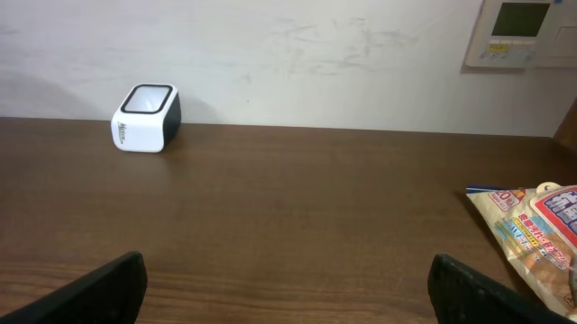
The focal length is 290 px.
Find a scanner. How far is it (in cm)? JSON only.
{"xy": [145, 118], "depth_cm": 49.0}
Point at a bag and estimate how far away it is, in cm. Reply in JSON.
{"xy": [532, 229], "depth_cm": 30.8}
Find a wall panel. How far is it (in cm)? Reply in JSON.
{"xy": [524, 31], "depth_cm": 52.5}
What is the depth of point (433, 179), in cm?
46.5
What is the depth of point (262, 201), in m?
0.40
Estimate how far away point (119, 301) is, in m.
0.08
